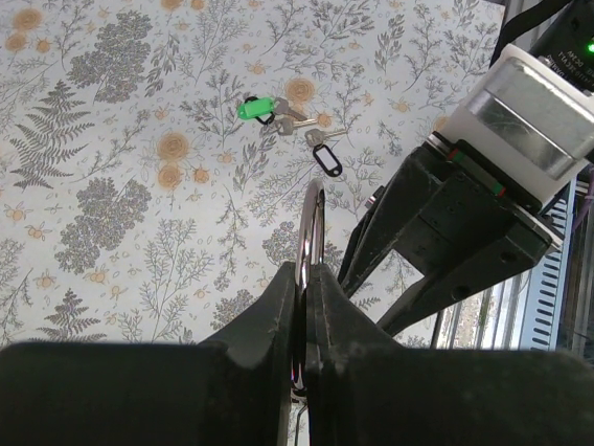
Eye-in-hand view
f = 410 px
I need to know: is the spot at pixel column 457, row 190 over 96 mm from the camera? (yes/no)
Yes.
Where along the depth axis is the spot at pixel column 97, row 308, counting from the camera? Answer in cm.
45.7 cm.
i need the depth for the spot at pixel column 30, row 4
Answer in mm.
588 mm.
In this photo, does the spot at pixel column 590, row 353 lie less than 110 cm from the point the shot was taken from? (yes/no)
Yes.
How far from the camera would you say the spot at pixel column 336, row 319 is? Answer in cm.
9.0 cm.
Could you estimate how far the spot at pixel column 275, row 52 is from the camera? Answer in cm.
56.3 cm.
